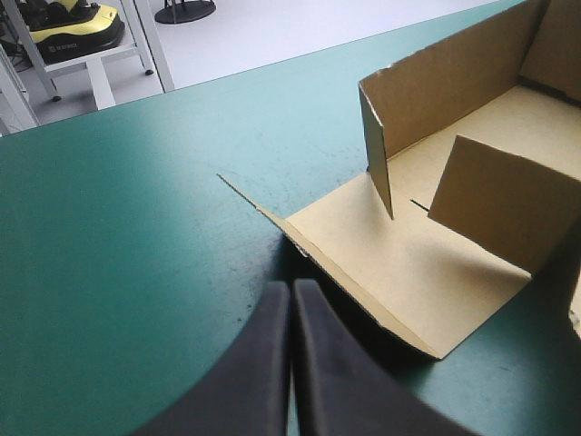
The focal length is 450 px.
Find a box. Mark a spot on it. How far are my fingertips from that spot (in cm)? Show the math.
Where the fingertips would meet: pixel (292, 313), depth ~ 12.0 cm
Box: pixel (465, 202), depth ~ 33.2 cm
Forward = object depth - fingertip depth = 33.2 - 12.0 = 21.2 cm
Right of the fingertips ~ 13.0 cm
Down from the fingertips ~ -2.7 cm
Straight-line distance = sqrt(forward**2 + right**2 + down**2) = sqrt(21.2**2 + 13.0**2 + (-2.7)**2) = 25.0 cm
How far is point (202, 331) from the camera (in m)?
0.336
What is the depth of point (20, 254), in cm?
42.1
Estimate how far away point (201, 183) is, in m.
0.482
